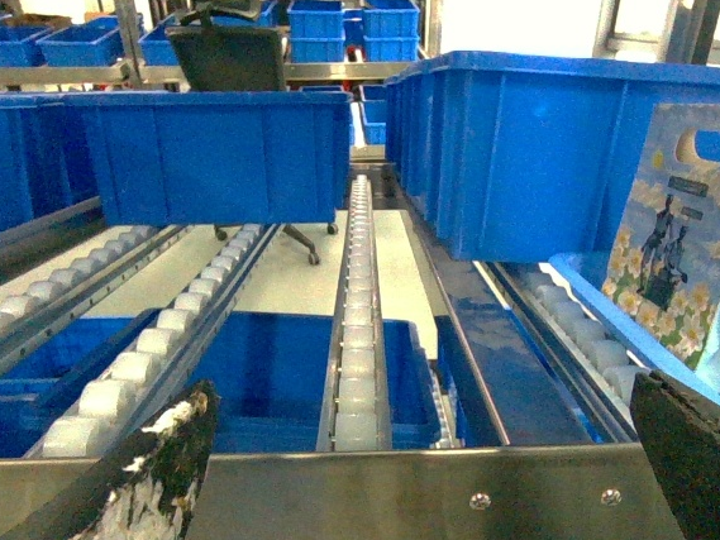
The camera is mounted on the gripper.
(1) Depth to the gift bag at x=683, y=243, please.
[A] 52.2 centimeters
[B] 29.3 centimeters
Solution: B
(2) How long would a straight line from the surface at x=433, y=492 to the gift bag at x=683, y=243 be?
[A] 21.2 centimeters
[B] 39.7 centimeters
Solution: A
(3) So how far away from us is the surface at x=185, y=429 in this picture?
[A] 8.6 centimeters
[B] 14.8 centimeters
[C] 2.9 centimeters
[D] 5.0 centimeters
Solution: A
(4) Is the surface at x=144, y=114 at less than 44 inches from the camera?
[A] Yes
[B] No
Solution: A
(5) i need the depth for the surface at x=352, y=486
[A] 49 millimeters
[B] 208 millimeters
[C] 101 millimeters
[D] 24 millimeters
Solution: B
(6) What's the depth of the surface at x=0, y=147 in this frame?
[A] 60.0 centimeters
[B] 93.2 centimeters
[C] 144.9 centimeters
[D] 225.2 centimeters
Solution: A
